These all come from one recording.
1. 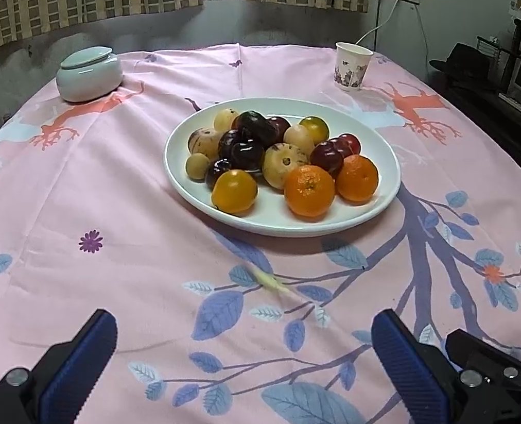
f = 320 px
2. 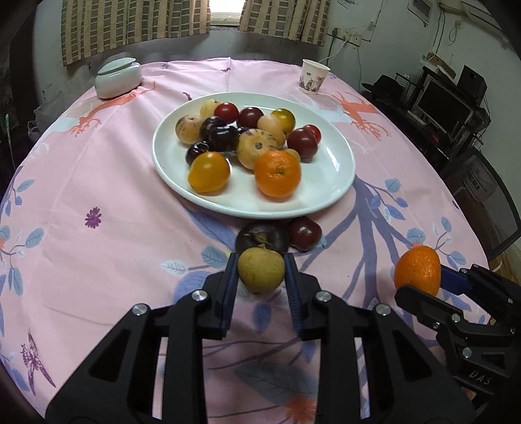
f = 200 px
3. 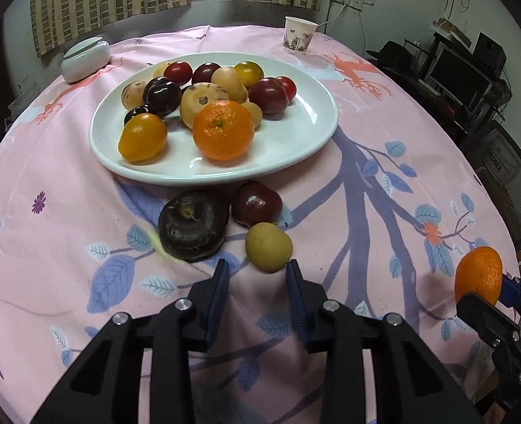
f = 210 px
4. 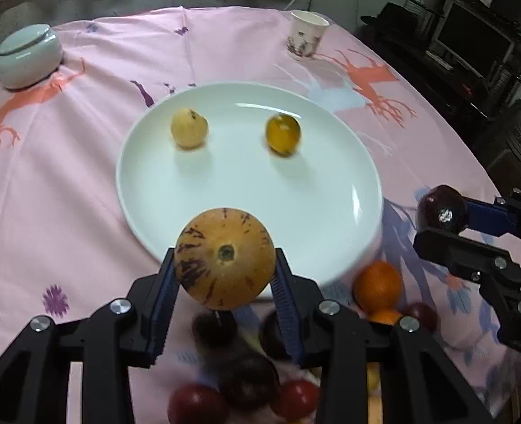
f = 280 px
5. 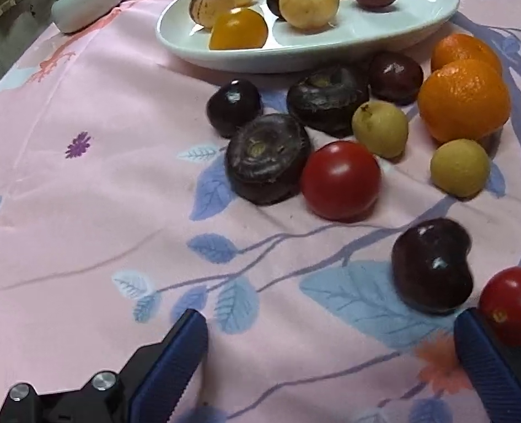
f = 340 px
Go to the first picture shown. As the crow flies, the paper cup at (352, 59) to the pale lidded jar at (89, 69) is 0.481 meters.
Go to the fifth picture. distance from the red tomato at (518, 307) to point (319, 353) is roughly 0.068 meters
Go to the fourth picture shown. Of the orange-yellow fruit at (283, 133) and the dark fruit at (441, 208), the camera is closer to the dark fruit.
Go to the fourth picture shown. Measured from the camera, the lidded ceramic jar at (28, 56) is 0.268 meters away.
